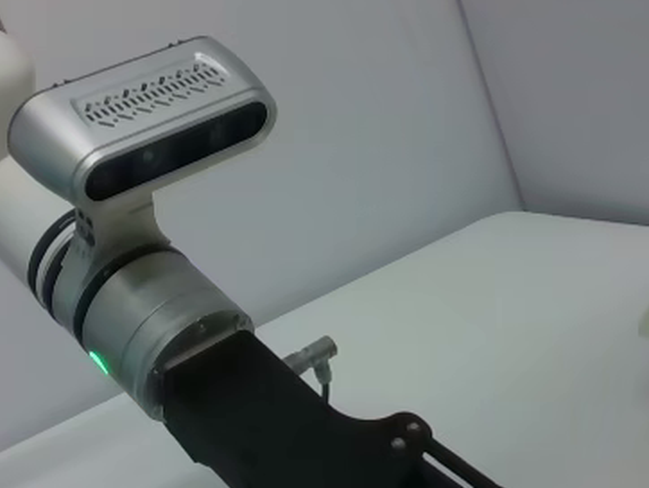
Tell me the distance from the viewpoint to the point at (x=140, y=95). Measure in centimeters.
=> Roughly 38.4 centimeters from the viewpoint.
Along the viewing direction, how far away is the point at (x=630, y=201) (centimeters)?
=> Around 83.0 centimeters.
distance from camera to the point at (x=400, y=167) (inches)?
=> Roughly 37.8 inches.
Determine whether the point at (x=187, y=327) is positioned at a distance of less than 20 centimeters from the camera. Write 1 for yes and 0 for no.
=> 0
